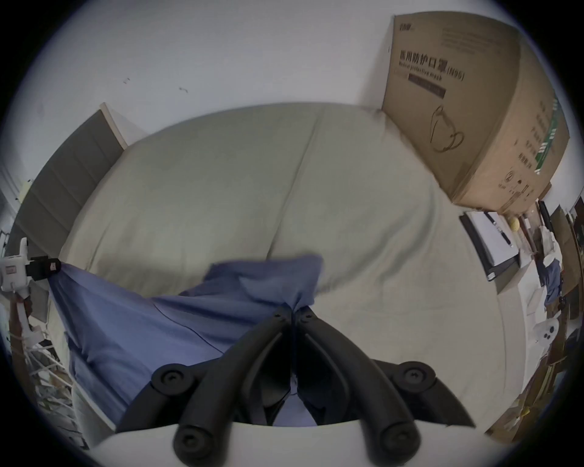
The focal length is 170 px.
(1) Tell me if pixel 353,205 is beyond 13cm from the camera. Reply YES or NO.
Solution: YES
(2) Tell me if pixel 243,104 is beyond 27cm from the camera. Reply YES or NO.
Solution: YES
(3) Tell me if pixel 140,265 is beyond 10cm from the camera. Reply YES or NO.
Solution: YES
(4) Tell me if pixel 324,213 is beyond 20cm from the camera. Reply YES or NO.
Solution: YES
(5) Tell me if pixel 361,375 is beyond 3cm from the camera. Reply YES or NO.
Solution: YES
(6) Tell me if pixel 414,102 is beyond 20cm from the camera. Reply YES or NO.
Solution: YES
